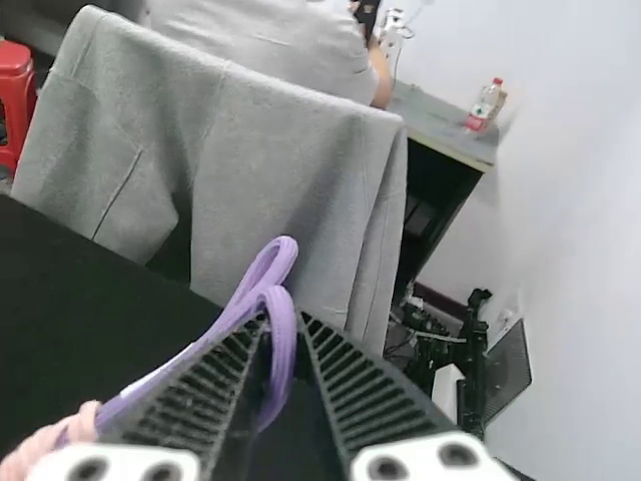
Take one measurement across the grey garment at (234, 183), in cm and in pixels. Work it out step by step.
Real span ≈ 56.7 cm
Edges: (35, 112), (398, 242)
Apparent span = √((398 − 35)² + (242 − 112)²) = 386 px
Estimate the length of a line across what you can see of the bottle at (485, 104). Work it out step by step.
Real span ≈ 8.9 cm
Edges: (477, 100), (498, 112)
Apparent span = √((498 − 477)² + (112 − 100)²) = 24 px
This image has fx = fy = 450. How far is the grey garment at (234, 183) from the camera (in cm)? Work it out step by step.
Distance from the camera = focal length × real span / apparent span = 450 × 56.7 / 386 = 66.1 cm
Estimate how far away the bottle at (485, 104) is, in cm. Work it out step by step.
Distance from the camera = focal length × real span / apparent span = 450 × 8.9 / 24 = 166.9 cm
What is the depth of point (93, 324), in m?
0.48
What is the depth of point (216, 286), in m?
0.73
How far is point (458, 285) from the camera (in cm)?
194.8
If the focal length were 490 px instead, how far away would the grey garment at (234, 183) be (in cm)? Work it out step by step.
Distance from the camera = focal length × real span / apparent span = 490 × 56.7 / 386 = 72.0 cm
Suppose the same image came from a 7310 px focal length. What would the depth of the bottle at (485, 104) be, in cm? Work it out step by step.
Distance from the camera = focal length × real span / apparent span = 7310 × 8.9 / 24 = 2710.8 cm
